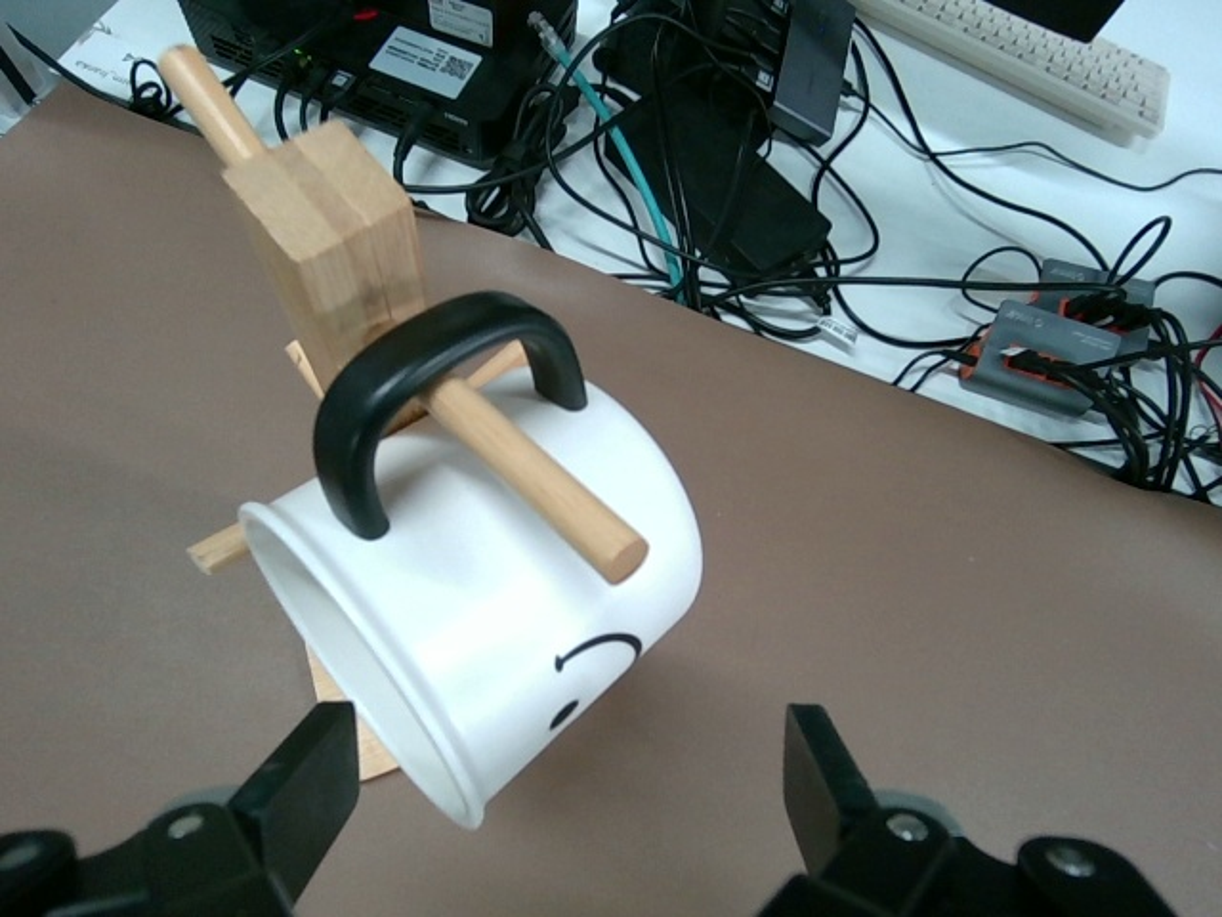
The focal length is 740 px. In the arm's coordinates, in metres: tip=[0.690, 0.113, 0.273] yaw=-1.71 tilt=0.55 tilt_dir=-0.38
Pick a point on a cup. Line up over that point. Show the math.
Cup: at (503, 621)
Going straight down, the gripper lands at: (532, 789)
Offset right in the image ~ -0.016 m
Offset up in the image ~ 0.023 m
Image right, in the arm's axes = (cos(yaw), sin(yaw)) = (cos(-1.71), sin(-1.71)) = (-0.139, -0.990)
Image up, in the arm's axes = (-sin(yaw), cos(yaw)) = (0.990, -0.139)
Move = offset right * image right + offset up * image up = -0.016 * (-0.139, -0.990) + 0.023 * (0.990, -0.139) = (0.025, 0.013) m
Target = tip + move = (0.690, 0.113) + (0.025, 0.013) = (0.715, 0.126) m
Length of the move = sqrt(0.025**2 + 0.013**2) = 0.028 m
Lined up already (within 0.02 m)? 0.028 >= 0.02, so no
